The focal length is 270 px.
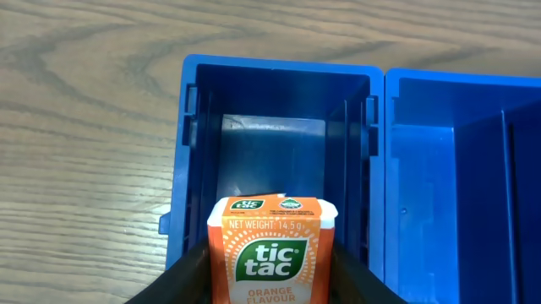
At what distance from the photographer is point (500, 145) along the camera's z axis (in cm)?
17.0

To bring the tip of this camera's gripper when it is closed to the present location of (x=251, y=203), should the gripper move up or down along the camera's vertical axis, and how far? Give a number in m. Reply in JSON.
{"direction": "up", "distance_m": 0.021}

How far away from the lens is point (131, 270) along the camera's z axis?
0.195m

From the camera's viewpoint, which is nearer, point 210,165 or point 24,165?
point 210,165

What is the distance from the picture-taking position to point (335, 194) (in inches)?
6.92

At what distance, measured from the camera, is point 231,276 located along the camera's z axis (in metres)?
0.079

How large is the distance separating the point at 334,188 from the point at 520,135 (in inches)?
4.47

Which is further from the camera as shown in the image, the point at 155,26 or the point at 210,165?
the point at 155,26

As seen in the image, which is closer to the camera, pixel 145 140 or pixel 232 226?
pixel 232 226

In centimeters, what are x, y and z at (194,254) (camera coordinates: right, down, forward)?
(-2.0, 3.0, 8.0)

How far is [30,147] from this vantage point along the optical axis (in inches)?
8.00

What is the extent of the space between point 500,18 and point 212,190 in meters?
0.271

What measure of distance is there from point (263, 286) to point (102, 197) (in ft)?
0.556

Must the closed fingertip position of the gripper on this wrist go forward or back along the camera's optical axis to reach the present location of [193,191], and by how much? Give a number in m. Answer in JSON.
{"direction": "forward", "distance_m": 0.039}

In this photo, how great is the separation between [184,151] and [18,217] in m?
0.167

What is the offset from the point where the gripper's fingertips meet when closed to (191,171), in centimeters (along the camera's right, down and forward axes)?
(-3.5, -2.7, 3.2)

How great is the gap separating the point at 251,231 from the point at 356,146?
0.091 meters

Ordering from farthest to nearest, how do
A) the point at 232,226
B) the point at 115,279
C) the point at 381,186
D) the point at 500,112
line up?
the point at 115,279 > the point at 500,112 > the point at 381,186 > the point at 232,226

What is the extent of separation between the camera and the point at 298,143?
0.204 metres

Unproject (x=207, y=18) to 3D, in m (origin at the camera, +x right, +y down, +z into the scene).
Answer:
(-0.046, -0.108, 0.219)

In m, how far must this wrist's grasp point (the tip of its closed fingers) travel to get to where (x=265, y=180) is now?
0.105

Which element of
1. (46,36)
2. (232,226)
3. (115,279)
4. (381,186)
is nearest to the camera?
(232,226)

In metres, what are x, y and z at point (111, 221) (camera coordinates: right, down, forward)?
(-0.112, 0.050, 0.198)

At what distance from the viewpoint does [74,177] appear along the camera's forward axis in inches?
7.92

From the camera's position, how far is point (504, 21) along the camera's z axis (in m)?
0.225

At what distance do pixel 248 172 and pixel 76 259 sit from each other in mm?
138

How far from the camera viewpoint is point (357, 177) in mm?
141
